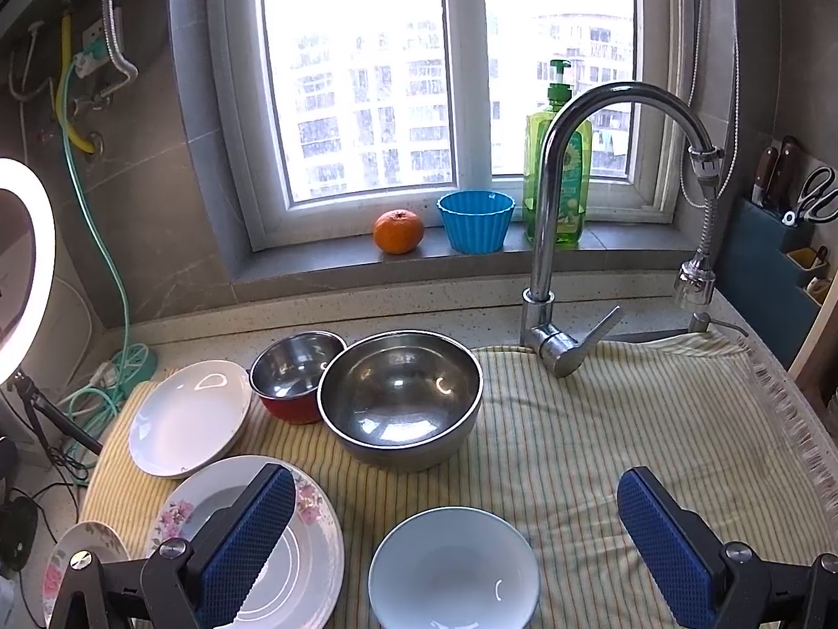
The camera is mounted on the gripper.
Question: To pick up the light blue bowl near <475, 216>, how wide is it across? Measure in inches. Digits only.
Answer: 3.7

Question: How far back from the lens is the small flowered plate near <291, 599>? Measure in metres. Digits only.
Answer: 0.241

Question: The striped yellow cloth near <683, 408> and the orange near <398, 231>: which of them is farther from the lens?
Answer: orange

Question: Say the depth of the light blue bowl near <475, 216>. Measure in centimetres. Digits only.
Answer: 49.2

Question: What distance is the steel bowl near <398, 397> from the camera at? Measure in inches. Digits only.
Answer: 14.6

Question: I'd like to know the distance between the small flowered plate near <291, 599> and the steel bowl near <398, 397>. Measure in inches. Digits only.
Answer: 8.4

